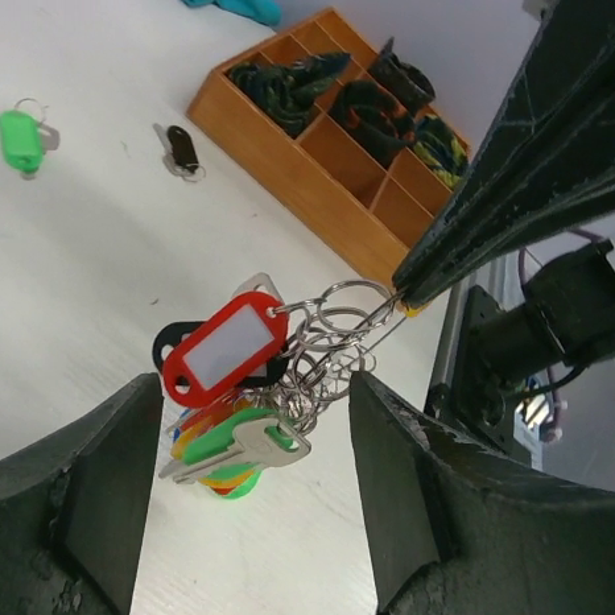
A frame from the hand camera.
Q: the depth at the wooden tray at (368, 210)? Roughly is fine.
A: 43 centimetres
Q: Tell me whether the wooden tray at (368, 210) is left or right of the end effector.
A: Right
